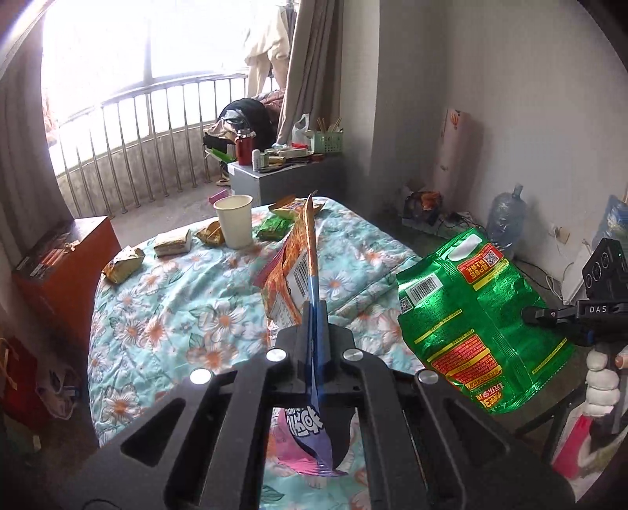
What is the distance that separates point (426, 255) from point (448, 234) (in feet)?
0.914

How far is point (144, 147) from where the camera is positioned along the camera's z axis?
158.0 cm

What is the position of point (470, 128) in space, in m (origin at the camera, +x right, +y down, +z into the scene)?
(0.979, -0.768, 1.157)

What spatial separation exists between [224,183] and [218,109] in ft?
2.401

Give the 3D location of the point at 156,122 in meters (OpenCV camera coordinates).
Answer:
(-1.385, -1.104, 1.533)

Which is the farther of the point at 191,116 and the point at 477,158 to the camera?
the point at 191,116

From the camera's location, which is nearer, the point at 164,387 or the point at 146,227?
the point at 164,387

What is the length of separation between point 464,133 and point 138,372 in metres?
1.747

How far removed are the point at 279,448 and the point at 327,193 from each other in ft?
4.334

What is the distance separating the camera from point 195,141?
6.171ft

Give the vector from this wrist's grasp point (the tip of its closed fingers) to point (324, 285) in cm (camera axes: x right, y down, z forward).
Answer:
(1.3, 2.1, 23.7)

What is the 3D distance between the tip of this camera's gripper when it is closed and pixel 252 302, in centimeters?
22.6

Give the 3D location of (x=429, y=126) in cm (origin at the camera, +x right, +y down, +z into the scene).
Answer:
(84.4, -91.0, 148.0)

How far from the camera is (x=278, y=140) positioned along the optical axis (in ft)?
4.458

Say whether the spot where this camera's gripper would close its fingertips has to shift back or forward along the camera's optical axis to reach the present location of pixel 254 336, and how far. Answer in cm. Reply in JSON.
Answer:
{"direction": "forward", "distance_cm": 15.6}

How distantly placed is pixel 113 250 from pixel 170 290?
745 mm

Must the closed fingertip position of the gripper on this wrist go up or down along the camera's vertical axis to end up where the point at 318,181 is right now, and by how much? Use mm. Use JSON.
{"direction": "up", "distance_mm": 406}

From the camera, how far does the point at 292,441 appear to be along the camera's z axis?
7.39 inches

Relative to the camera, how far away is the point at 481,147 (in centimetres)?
123.7

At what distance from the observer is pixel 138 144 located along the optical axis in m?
1.526

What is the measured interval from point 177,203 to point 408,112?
6.294ft

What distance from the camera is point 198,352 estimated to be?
25.8 cm

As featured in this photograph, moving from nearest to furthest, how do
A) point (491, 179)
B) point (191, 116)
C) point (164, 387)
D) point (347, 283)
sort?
point (164, 387) → point (347, 283) → point (491, 179) → point (191, 116)

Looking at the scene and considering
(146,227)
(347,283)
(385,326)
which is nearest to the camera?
(385,326)

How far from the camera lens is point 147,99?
1366 millimetres

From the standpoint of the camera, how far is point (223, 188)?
1997 millimetres
